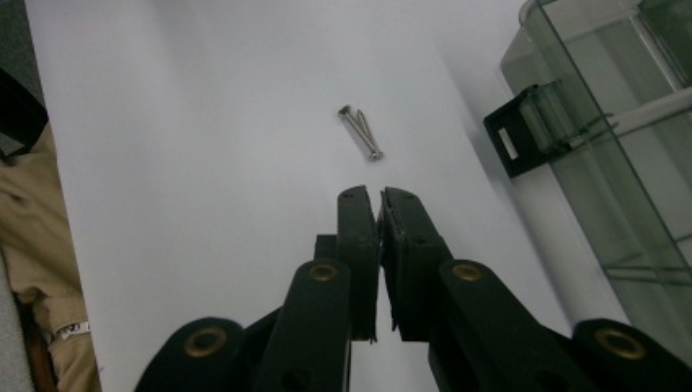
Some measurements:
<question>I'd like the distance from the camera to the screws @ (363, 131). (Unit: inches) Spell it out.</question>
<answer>six inches</answer>
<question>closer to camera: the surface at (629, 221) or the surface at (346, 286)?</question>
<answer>the surface at (346, 286)</answer>
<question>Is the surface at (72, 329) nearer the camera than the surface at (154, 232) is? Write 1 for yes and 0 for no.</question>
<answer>0</answer>
